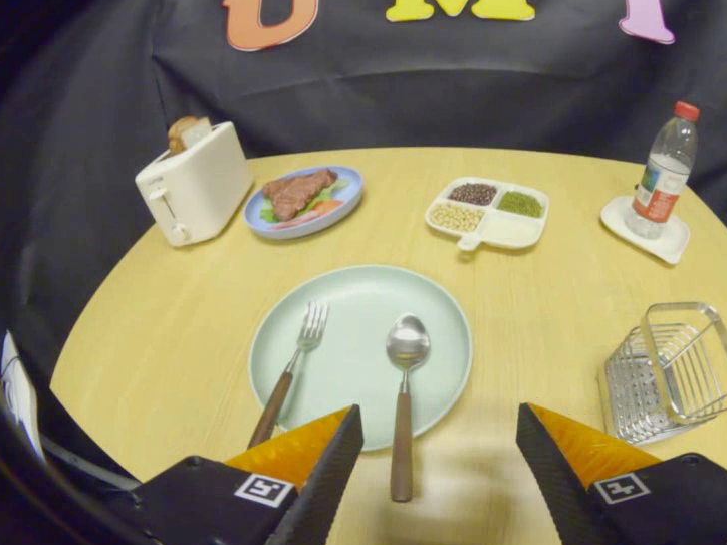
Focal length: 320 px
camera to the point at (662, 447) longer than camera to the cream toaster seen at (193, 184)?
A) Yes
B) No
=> B
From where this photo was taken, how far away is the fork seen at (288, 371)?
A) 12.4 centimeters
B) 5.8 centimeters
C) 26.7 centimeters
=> C
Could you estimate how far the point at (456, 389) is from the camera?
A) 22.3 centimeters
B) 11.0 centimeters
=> A
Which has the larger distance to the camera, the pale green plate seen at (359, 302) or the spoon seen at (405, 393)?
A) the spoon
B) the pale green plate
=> B
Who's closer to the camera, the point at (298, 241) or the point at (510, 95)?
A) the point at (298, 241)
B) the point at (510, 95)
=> A
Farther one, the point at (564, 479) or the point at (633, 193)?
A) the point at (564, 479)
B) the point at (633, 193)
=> B
